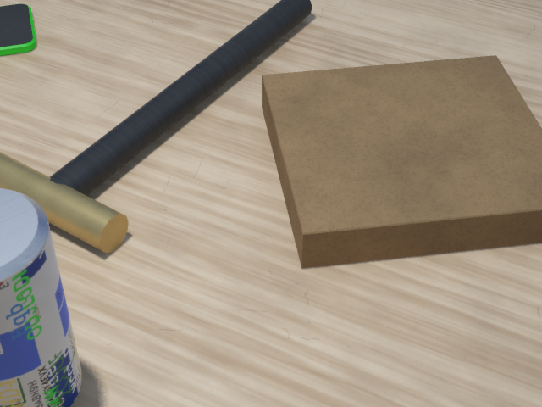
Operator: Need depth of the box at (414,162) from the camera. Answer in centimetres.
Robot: 58.0 cm
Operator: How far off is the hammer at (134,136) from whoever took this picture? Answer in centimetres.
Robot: 61.2 cm
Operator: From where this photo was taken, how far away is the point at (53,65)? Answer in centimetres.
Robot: 71.4 cm
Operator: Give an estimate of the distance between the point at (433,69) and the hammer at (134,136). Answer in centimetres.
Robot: 22.7 cm
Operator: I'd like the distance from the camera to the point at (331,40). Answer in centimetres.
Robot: 74.5 cm
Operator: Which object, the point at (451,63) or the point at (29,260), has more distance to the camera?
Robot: the point at (451,63)
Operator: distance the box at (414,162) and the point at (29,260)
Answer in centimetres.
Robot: 28.2 cm
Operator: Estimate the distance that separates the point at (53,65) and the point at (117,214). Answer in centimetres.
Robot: 22.0 cm
